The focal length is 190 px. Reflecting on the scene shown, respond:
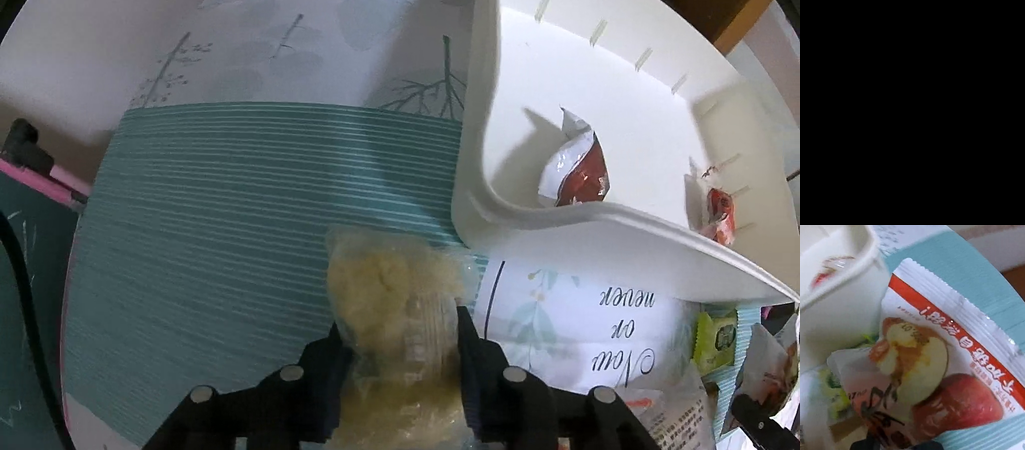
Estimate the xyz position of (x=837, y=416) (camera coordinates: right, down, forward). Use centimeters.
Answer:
(-6.2, 6.5, 13.9)

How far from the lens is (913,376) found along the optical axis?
0.284 ft

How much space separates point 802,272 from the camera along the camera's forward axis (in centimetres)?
25.4

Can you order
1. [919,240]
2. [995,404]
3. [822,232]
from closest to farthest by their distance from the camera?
[995,404]
[919,240]
[822,232]

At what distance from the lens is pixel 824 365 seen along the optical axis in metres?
0.176

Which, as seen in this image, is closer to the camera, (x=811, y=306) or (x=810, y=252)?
(x=811, y=306)

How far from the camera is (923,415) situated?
0.080 m

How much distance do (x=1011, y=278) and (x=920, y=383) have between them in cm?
107.5

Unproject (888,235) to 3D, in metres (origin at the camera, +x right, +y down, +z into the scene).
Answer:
(-0.029, -0.143, 0.234)

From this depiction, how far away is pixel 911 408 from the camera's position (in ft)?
0.270

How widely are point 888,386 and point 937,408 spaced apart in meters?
0.027

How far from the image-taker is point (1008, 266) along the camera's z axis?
931mm

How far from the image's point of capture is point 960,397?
0.081 m

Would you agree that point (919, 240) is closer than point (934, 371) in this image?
No

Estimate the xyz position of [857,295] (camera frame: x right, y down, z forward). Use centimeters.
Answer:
(-3.6, -2.9, 12.1)

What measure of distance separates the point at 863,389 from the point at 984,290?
0.462 ft

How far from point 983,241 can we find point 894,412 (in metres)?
0.841

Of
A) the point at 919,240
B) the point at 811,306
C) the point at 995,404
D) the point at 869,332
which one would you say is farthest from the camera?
the point at 919,240

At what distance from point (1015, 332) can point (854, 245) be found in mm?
231

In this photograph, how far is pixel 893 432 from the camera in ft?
0.274

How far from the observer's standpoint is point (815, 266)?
24.9 cm
